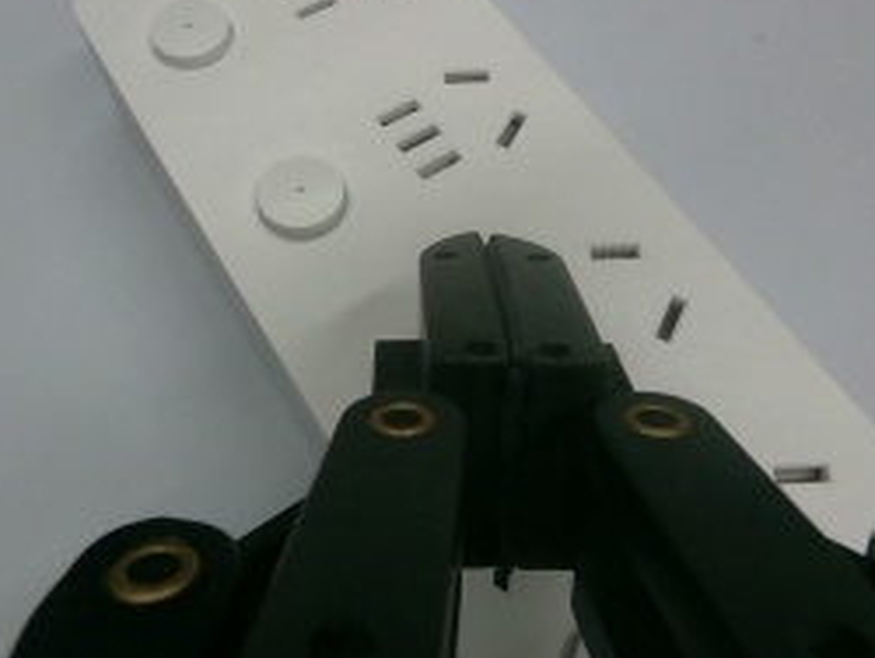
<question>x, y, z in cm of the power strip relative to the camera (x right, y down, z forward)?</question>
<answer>(-1.2, -3.7, 12.9)</answer>
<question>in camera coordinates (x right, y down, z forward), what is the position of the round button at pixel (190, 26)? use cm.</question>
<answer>(-4.3, -5.6, 13.5)</answer>
